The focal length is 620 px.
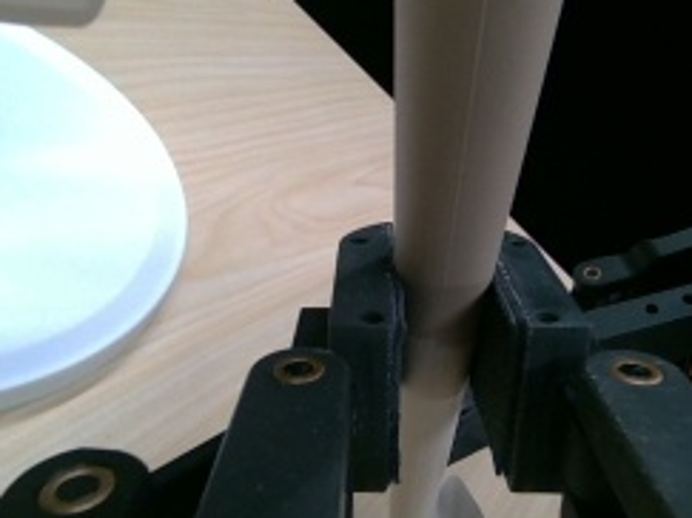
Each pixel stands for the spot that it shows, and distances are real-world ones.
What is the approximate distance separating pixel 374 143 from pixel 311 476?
1.328 feet

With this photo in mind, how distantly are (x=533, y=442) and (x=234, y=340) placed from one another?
0.617 feet

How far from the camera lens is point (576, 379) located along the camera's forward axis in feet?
0.249

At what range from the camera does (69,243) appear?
0.234 metres

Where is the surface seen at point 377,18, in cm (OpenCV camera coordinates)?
(7.1, -52.0, 135.3)

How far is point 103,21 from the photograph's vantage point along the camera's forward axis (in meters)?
0.367

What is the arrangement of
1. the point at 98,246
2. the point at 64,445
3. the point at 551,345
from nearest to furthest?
the point at 551,345, the point at 64,445, the point at 98,246

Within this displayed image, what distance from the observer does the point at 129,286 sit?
0.235 meters

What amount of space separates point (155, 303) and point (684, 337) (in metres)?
0.179

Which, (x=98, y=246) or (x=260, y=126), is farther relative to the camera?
(x=260, y=126)

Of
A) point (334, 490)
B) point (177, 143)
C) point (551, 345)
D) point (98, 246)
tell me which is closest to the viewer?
point (334, 490)

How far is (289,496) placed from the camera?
0.185 ft

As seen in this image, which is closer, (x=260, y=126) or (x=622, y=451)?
(x=622, y=451)

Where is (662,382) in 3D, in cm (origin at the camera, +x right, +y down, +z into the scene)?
(3.8, 1.5, 7.1)

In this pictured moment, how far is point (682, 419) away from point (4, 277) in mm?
209

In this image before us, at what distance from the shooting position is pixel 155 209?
0.268 metres

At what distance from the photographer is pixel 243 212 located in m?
0.317

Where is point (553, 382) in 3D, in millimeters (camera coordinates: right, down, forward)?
(28, 17, 81)

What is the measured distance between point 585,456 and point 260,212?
0.265 meters

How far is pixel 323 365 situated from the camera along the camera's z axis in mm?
77

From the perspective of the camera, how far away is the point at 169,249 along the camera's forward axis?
0.843 feet

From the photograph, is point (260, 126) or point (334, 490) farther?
point (260, 126)

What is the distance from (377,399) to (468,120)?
1.50 inches
